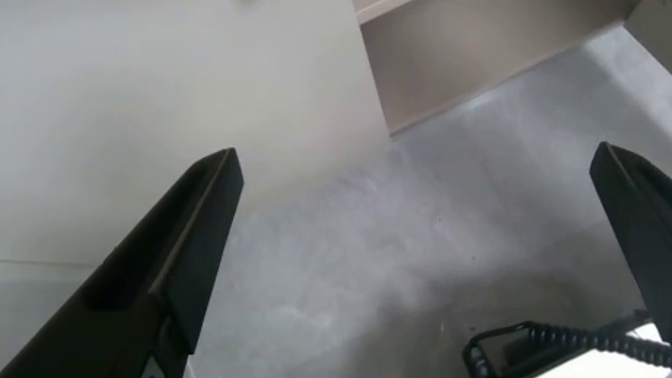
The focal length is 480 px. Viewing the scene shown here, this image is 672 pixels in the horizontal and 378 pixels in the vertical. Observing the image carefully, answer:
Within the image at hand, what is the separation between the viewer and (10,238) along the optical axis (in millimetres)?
450

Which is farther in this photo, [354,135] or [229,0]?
[354,135]

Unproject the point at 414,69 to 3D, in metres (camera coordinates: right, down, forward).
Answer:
(0.101, -0.154, 0.602)

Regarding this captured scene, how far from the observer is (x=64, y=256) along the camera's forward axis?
0.54 m

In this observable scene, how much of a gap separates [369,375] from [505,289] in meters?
0.23

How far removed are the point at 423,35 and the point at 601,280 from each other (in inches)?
16.97

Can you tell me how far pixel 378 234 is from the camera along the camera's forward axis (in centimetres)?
72.2

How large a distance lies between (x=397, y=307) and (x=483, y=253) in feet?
0.49

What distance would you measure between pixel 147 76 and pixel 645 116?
700 millimetres

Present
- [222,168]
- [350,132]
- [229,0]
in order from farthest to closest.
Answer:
[350,132] > [229,0] > [222,168]

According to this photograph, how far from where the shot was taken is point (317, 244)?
0.73 metres

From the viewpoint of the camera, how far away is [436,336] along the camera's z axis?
2.239 ft

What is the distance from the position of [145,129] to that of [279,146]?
0.550 ft

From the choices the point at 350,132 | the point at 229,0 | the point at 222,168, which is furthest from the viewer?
the point at 350,132

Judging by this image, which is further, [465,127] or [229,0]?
[465,127]

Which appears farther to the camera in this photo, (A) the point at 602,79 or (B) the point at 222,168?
(A) the point at 602,79

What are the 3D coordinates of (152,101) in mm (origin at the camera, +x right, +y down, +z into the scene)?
(-128, -62, 346)

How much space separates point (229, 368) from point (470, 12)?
0.60m

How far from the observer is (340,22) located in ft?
1.16

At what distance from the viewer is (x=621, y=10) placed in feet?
1.90

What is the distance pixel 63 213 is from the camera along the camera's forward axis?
0.45 meters

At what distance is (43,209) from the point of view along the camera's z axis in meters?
0.42

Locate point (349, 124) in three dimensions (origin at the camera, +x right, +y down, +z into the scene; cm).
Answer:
(1.6, -7.3, 54.3)
